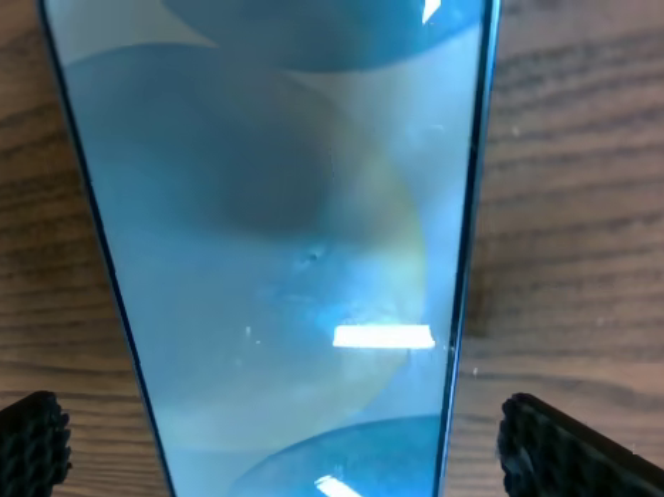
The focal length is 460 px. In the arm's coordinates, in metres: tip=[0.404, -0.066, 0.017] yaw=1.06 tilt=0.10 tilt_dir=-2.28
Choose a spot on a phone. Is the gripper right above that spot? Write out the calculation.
Phone: pixel (283, 213)
Spot straight below the gripper: (272, 373)
Offset right in the picture ≈ 0.003 m
Offset up in the picture ≈ 0.040 m
Picture right, in the arm's axes = (cos(yaw), sin(yaw)) = (cos(1.06), sin(1.06)) = (0.489, 0.872)
Picture up, in the arm's axes = (-sin(yaw), cos(yaw)) = (-0.872, 0.489)
Move = offset right * picture right + offset up * picture up = 0.003 * (0.489, 0.872) + 0.040 * (-0.872, 0.489) = (-0.033, 0.022) m
New position = tip + move = (0.404, -0.066) + (-0.033, 0.022) = (0.371, -0.044) m
Distance to move = sqrt((-0.033)^2 + 0.022^2) = 0.040 m
Lined up (within 0.02 m)? 0.040 >= 0.02, so no
